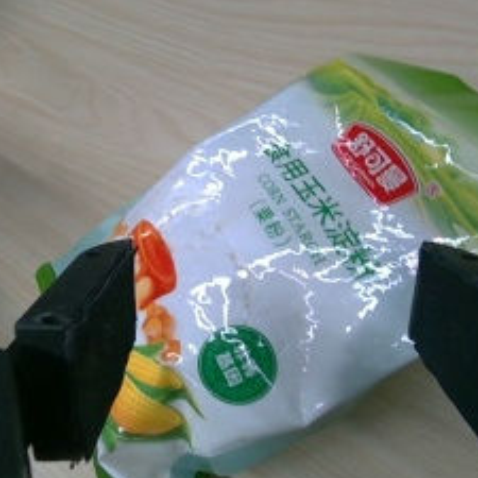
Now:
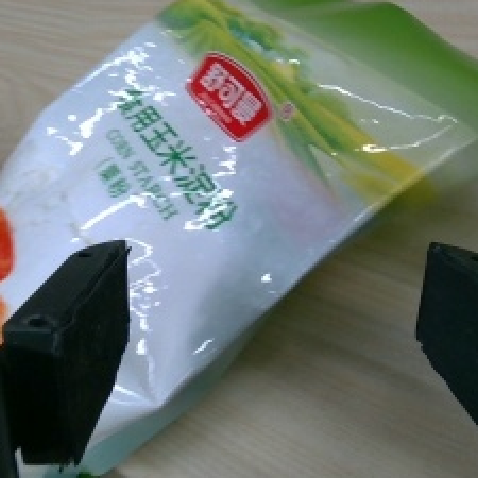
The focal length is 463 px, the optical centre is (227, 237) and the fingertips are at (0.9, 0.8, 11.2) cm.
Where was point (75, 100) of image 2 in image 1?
[225, 141]
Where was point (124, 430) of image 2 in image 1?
[265, 442]
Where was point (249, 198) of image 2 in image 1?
[393, 259]
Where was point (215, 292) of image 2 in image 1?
[364, 336]
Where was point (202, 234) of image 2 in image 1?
[349, 283]
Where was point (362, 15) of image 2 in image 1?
out of view
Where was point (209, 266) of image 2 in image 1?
[355, 313]
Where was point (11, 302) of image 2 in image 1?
[176, 315]
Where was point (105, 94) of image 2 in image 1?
[254, 140]
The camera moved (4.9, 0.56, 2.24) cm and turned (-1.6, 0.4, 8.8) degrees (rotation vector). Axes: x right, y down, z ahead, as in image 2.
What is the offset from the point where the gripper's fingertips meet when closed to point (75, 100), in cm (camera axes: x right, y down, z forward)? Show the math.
In image 1: (225, 141)
Lens distortion: small
Without the rotation = (225, 141) rotated by (1.6, -0.4, -8.8) degrees = (206, 129)
Disparity in x = 206 - 75 = 131 px
Pixels from centre = 206 - 227 = -21 px
Depth = (focal length · move right - pixels from centre · move ahead) / disparity = (463 · 4.9 - (-21) · 2.24) / 131 = (2268.7 - (-47.04)) / 131 = 2315.74 / 131 = 17.7 cm
Right of the camera = (x - centre x) · depth / focal length = (75 - 227) · 17.7 / 463 = -5.8 cm
Down from the camera = (y - centre y) · depth / focal length = (100 - 237) · 17.7 / 463 = -5.2 cm
From the fingertips = (right, down, depth) - fingertips = (-5.8, -5.2, 17.7) - (0.9, 0.8, 11.2) = (-6.7, -6.0, 6.5) cm
Would closing now pinch that exact spot? no
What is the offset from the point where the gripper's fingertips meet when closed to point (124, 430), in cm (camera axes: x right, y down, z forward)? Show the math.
In image 1: (265, 442)
Lens distortion: small
Without the rotation = (265, 442) rotated by (1.6, -0.4, -8.8) degrees = (291, 419)
Disparity in x = 291 - 124 = 167 px
Pixels from centre = 291 - 227 = 64 px
Depth = (focal length · move right - pixels from centre · move ahead) / disparity = (463 · 4.9 - 64 · 2.24) / 167 = (2268.7 - 143.36) / 167 = 2125.34 / 167 = 12.7 cm
Right of the camera = (x - centre x) · depth / focal length = (124 - 227) · 12.7 / 463 = -2.8 cm
Down from the camera = (y - centre y) · depth / focal length = (430 - 237) · 12.7 / 463 = 5.3 cm
From the fingertips = (right, down, depth) - fingertips = (-2.8, 5.3, 12.7) - (0.9, 0.8, 11.2) = (-3.7, 4.5, 1.5) cm
Would closing now pinch that exact spot? no
